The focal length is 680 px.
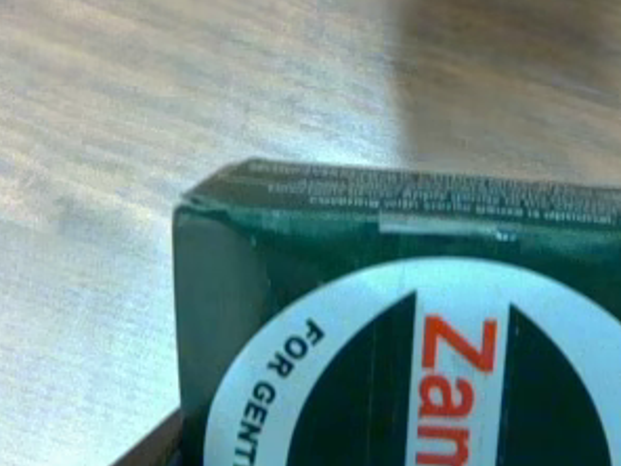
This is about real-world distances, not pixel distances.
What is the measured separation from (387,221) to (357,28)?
0.360ft

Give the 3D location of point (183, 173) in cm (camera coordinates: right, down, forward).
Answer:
(-3.2, -1.6, 18.7)

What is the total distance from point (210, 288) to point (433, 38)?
0.11m

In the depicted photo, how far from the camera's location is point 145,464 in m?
0.08

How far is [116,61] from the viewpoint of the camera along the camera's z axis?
0.595ft

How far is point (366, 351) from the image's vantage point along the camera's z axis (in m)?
0.07

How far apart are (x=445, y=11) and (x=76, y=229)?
116 millimetres

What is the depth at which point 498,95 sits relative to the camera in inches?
6.39

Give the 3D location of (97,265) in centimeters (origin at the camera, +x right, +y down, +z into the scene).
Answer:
(-5.8, 0.9, 20.2)

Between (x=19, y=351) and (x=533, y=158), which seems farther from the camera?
(x=19, y=351)

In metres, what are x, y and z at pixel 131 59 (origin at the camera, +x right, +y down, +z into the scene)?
(-0.045, -0.044, 0.180)

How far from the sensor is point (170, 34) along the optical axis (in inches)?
6.92

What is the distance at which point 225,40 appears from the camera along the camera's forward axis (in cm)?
17.3

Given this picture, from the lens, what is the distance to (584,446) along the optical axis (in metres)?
0.07

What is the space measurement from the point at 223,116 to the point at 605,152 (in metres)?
0.10

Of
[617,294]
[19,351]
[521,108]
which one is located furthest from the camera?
[19,351]

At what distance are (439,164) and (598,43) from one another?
0.05m

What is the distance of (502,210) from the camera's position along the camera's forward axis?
0.227ft

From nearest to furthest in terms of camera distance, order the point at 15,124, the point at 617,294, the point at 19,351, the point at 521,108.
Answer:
the point at 617,294, the point at 521,108, the point at 15,124, the point at 19,351

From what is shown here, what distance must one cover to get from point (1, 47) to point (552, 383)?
17.0 cm

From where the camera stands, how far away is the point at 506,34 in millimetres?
157

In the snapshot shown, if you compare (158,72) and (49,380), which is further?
(49,380)

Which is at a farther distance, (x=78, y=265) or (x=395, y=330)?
(x=78, y=265)
